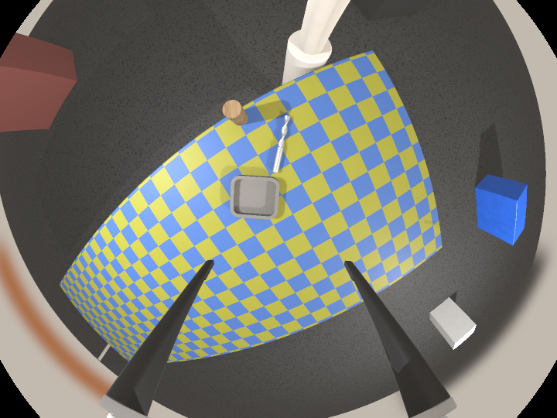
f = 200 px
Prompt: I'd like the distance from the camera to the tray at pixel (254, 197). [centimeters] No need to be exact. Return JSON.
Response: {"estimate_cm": 39}

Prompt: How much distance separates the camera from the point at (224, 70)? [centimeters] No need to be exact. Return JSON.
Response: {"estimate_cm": 85}

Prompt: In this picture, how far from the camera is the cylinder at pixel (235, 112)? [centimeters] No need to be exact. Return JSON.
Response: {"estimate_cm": 27}

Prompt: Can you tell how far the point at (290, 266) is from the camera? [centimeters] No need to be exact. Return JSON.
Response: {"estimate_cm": 44}

